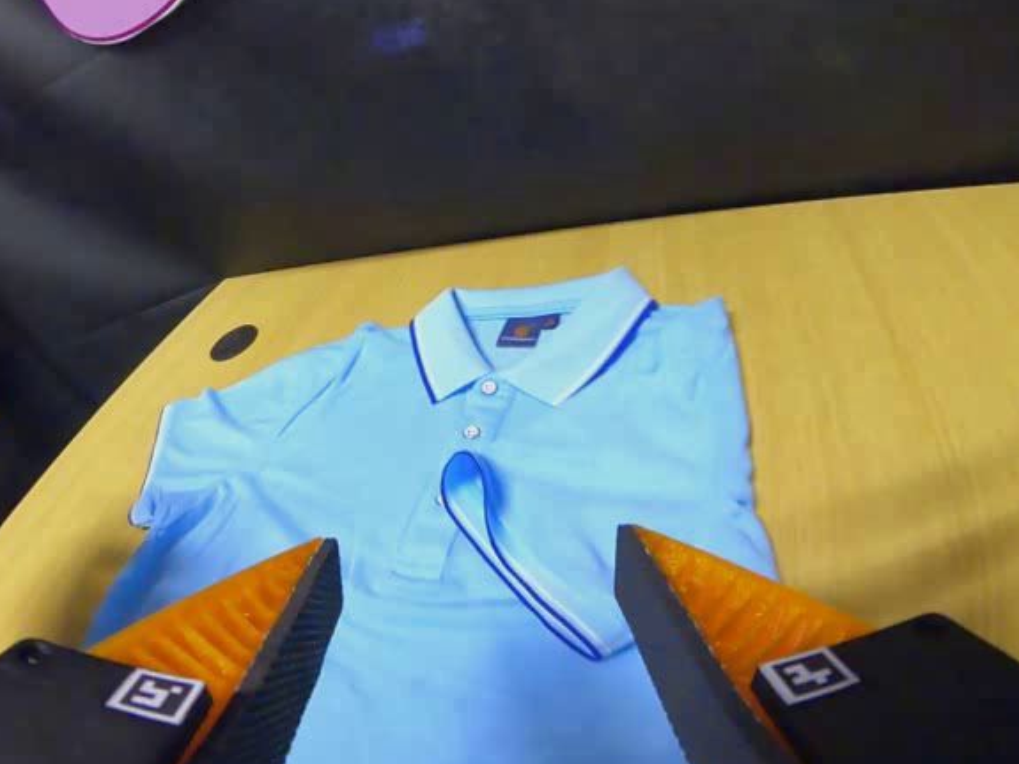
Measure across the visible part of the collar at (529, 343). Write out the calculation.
Real size ~ 14.7 cm
Edges: (416, 358), (633, 330)
Apparent size = sqrt((633 - 416)**2 + (358 - 330)**2) = 219 px
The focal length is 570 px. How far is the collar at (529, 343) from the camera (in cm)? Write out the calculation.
Distance = focal length * real size / apparent size = 570 * 14.7 / 219 = 38.3 cm
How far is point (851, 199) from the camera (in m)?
0.37
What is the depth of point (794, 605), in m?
0.09
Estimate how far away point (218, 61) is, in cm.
41.8
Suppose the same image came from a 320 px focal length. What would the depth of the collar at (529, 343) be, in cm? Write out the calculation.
Distance = focal length * real size / apparent size = 320 * 14.7 / 219 = 21.5 cm
